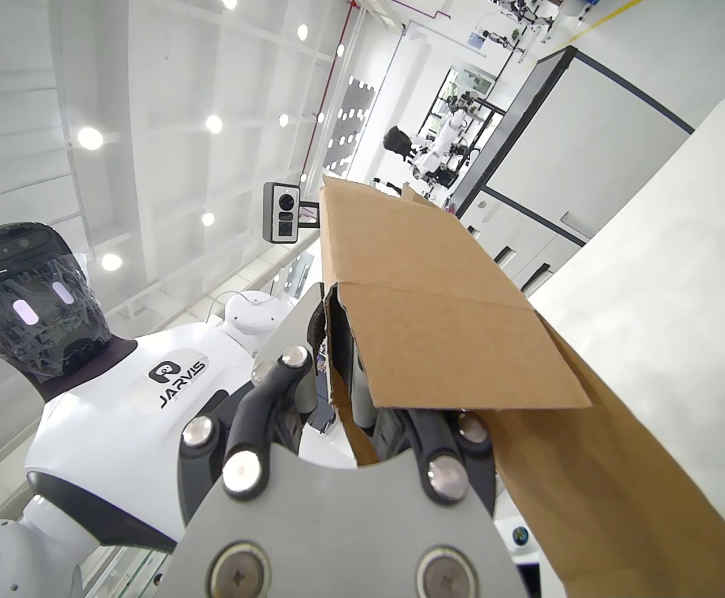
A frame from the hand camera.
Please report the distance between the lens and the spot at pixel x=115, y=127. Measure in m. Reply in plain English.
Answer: The z-distance from the camera to the spot at pixel x=115, y=127 is 3.07 m.
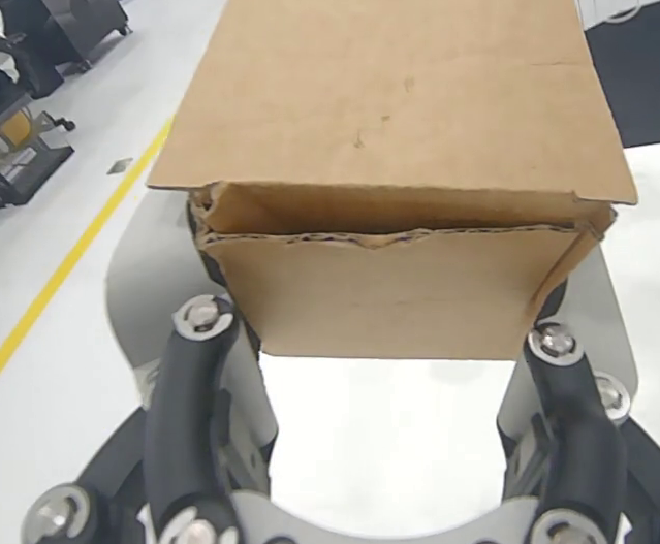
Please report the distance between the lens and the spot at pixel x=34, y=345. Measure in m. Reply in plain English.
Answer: The z-distance from the camera to the spot at pixel x=34, y=345 is 1.94 m.
